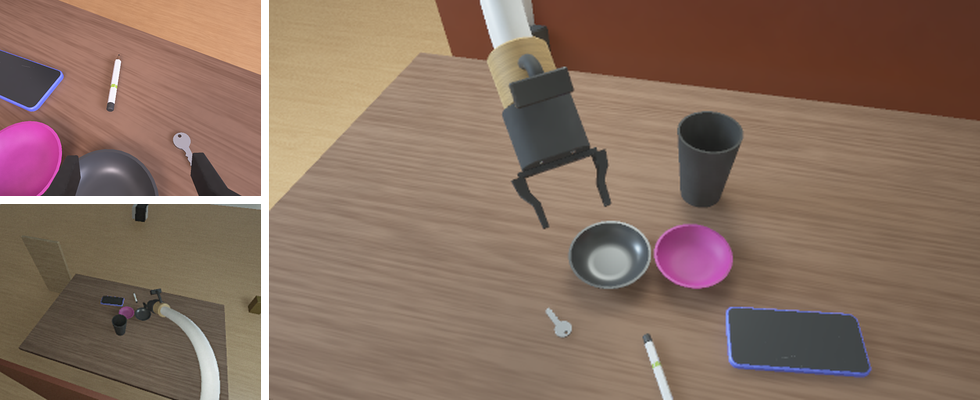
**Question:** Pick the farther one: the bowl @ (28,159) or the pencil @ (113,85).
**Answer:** pencil

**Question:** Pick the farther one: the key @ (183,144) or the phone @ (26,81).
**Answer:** phone

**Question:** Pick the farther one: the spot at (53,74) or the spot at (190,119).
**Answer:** spot at (53,74)

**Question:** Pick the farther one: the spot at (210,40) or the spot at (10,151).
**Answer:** spot at (210,40)

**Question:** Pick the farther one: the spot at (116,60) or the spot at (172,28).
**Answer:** spot at (172,28)

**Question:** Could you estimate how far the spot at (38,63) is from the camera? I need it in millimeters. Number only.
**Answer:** 320

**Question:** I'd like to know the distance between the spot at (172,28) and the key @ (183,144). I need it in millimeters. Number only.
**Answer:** 1654

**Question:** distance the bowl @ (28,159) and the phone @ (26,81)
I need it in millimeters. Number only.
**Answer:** 113

